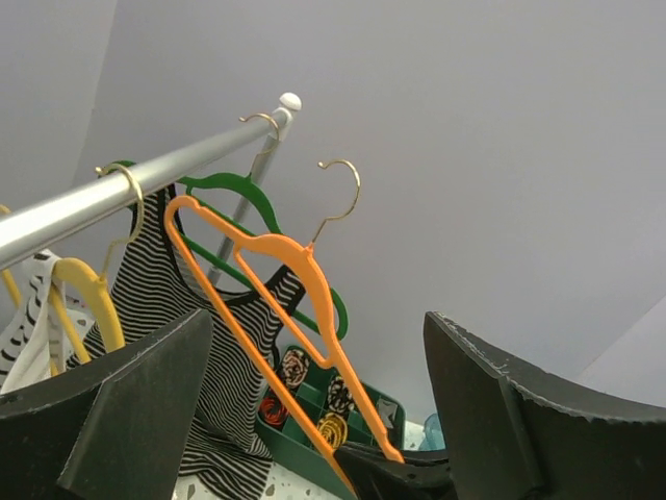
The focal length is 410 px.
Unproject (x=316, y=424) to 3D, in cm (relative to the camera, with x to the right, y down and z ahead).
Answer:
(-4.4, 33.3, 78.7)

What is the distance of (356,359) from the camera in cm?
94.3

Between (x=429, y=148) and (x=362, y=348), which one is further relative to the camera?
(x=362, y=348)

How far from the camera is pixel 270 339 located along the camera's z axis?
55.3 cm

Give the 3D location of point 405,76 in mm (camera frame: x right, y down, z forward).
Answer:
(104, -280, 641)

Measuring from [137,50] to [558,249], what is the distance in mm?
831

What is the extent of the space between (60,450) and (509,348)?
1.006 meters

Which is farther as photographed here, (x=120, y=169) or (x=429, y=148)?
(x=429, y=148)

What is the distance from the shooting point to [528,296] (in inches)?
34.36

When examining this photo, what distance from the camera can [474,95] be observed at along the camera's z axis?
65.8 cm

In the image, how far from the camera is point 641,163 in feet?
2.382

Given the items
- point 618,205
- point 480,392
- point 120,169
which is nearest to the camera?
point 480,392

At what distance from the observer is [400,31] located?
60.9cm

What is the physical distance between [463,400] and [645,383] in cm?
102.7

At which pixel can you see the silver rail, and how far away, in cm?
(104, 198), 21.7 cm

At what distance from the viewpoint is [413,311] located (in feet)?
2.889

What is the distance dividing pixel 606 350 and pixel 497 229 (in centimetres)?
47.2

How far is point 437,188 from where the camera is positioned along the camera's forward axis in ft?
2.421
